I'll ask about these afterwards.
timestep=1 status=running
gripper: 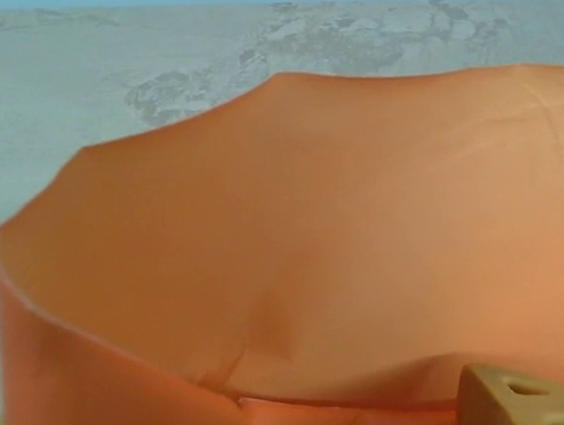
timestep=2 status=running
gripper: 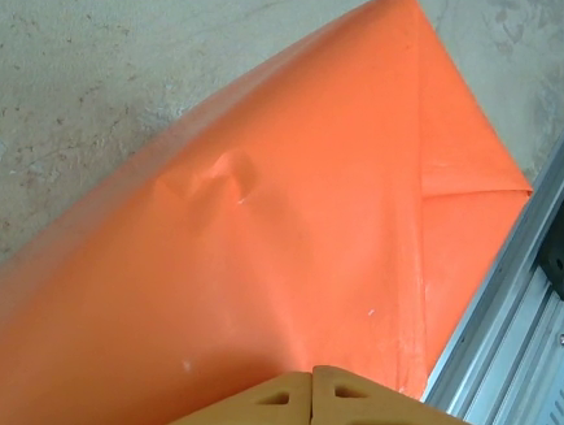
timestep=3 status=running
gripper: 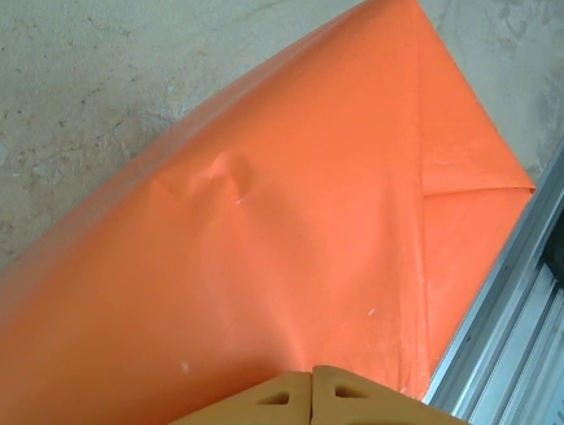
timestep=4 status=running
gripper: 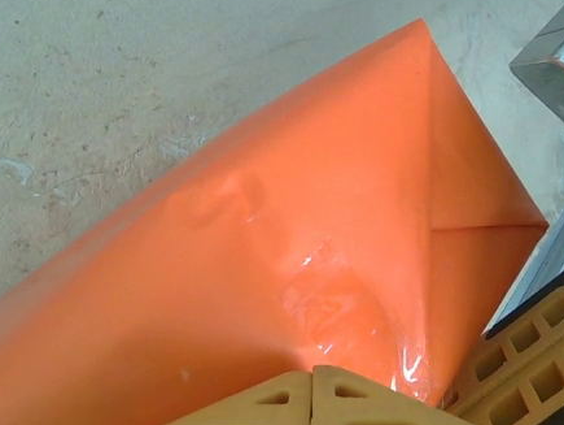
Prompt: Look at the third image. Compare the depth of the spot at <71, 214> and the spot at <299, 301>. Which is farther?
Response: spot at <71, 214>

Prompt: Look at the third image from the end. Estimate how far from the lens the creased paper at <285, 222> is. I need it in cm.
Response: 9.1

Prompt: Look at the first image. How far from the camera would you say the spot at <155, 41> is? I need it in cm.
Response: 44.8

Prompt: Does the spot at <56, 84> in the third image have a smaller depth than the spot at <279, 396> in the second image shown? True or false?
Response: false

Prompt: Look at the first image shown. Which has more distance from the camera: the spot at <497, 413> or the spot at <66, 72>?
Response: spot at <66, 72>

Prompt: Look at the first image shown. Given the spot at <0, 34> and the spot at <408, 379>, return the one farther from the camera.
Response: spot at <0, 34>

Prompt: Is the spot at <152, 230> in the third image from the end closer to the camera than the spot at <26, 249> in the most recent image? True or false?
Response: true

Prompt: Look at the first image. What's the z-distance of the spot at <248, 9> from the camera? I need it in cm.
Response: 49.6

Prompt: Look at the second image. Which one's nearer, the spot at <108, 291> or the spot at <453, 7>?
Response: spot at <108, 291>

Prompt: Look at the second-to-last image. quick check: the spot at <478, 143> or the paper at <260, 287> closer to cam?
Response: paper at <260, 287>

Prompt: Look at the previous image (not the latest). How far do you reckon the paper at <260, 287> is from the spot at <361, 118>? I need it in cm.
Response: 4.1

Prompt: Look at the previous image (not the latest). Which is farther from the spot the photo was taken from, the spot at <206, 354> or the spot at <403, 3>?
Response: spot at <403, 3>

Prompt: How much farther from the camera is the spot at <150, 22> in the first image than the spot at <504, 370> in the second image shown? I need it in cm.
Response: 9.8

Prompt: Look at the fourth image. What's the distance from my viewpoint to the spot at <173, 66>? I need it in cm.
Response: 25.1

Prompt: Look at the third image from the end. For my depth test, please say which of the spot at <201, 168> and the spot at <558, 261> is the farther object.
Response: spot at <558, 261>

